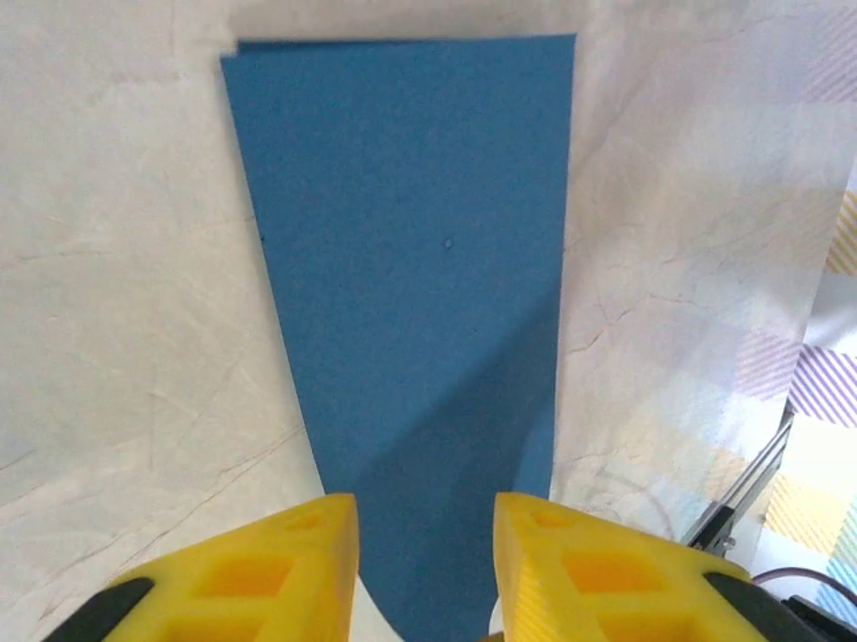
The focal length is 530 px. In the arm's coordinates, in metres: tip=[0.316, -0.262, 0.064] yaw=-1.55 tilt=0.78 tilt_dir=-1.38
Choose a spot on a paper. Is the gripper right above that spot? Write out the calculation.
Paper: pixel (415, 241)
Where the gripper would land: (281, 424)
Error right in the image ≈ 0.041 m
Error up in the image ≈ 0.038 m
Image right, in the arm's axes = (cos(yaw), sin(yaw)) = (cos(-1.55), sin(-1.55)) = (0.021, -1.000)
Image up, in the arm's axes = (-sin(yaw), cos(yaw)) = (1.000, 0.021)
Move = error right × image right + error up × image up = 0.041 × (0.021, -1.000) + 0.038 × (1.000, 0.021) = (0.039, -0.040) m
Goal = tip + move = (0.316, -0.262) + (0.039, -0.040) = (0.355, -0.302) m
Distance to move = √(0.039² + (-0.040)²) = 0.056 m
Lined up (within 0.02 m)? 0.056 ≥ 0.02, so no
